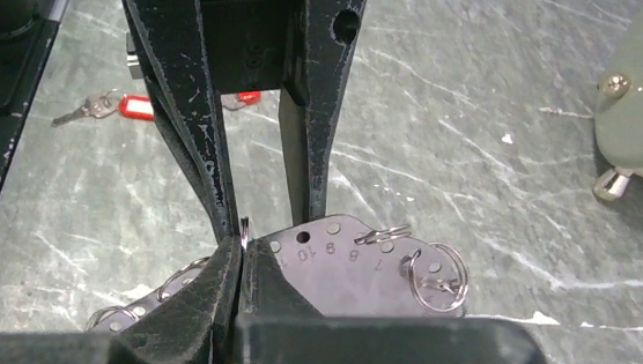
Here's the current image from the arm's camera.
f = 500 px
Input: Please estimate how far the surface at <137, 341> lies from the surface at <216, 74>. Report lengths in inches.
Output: 3.8
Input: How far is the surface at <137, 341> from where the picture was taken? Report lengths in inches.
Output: 2.8
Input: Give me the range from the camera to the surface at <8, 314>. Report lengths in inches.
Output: 12.0
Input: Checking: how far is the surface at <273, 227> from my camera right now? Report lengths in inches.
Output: 15.3
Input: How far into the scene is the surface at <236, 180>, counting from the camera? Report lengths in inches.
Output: 15.9
